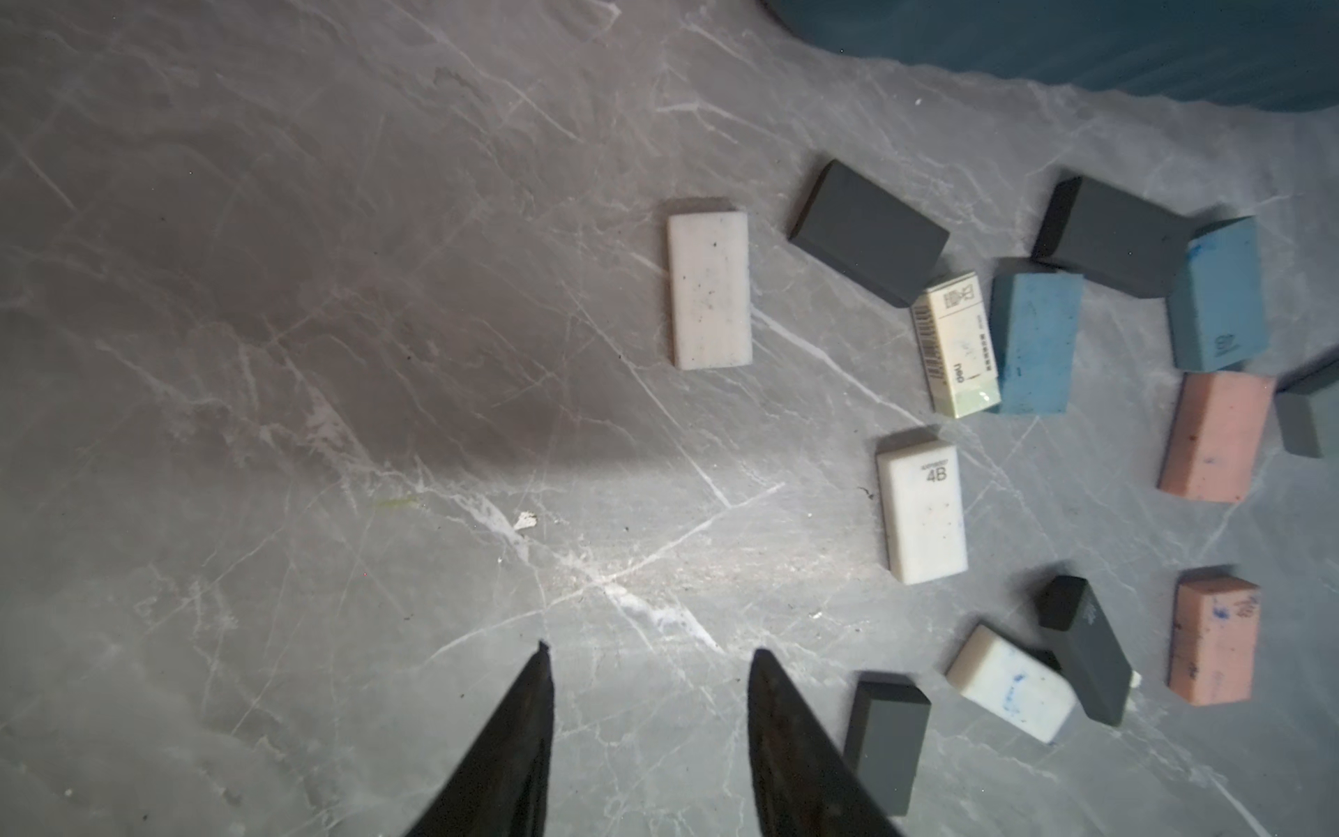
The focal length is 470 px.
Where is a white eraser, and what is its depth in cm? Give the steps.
Position in the image: (708, 290)
Opposite edges: (668, 290), (750, 287)
Size in pixels = sqrt((750 - 668)^2 + (290 - 287)^2) = 82 px
Physical size ≈ 2.5 cm
Distance from the camera = focal length * physical size / size in pixels = 470 * 2.5 / 82 = 14.3 cm
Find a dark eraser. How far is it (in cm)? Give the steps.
Position in the image: (884, 738)
Opposite edges: (846, 734), (920, 751)
Size in pixels = sqrt((920 - 846)^2 + (751 - 734)^2) = 76 px
Physical size ≈ 2.7 cm
Distance from the camera = focal length * physical size / size in pixels = 470 * 2.7 / 76 = 16.7 cm
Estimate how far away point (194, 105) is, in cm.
13.6
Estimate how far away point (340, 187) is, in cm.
14.2
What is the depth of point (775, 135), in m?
0.149
